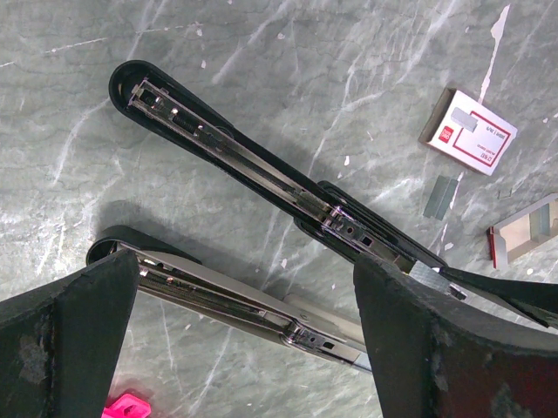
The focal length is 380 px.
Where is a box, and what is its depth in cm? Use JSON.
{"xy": [467, 132], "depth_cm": 25.9}
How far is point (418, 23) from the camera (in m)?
0.232
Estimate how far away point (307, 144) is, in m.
0.239
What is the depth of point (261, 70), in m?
0.214
